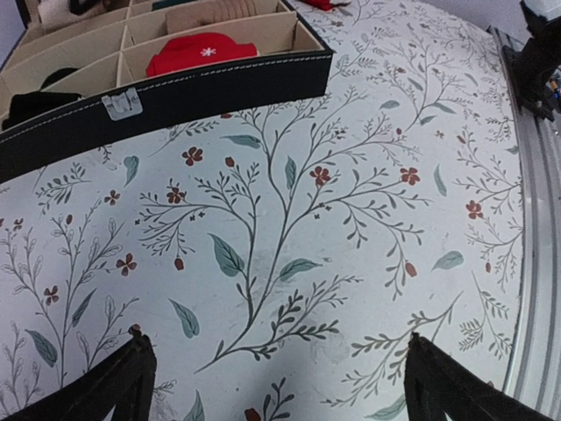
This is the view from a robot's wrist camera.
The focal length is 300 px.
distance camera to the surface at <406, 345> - 0.156m
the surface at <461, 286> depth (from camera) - 0.175m
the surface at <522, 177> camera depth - 0.230m
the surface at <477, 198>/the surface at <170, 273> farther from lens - The surface at <477, 198>
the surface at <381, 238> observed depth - 0.191m
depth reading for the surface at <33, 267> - 0.163m
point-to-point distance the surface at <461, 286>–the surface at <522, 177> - 0.156m
